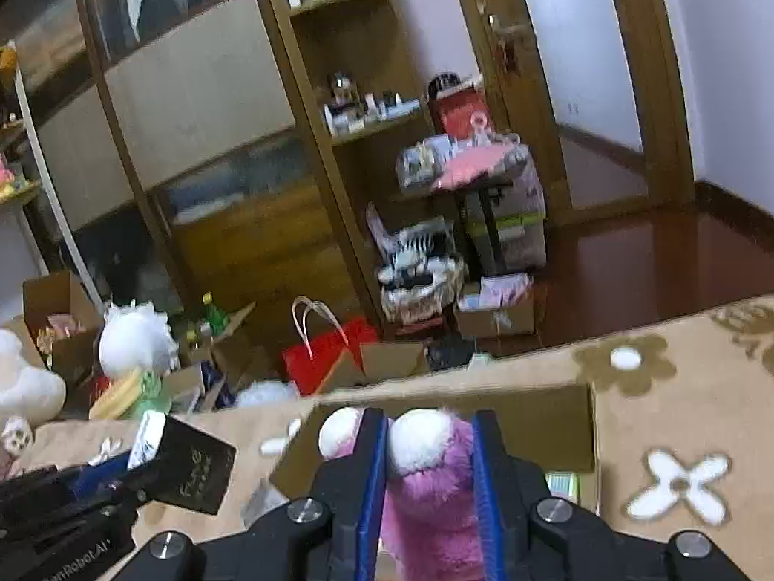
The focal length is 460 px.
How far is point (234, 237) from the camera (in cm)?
153.2
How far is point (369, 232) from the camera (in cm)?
153.3
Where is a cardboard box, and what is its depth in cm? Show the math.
Location: (506, 320)
Endpoints: (455, 311), (534, 311)
Apparent size = 534 - 455 = 79 px
Physical size: about 23.8 cm
Depth = focal length * physical size / apparent size = 460 * 23.8 / 79 = 138.6 cm
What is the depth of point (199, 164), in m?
1.330
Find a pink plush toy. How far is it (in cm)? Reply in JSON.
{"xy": [428, 518], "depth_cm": 11.3}
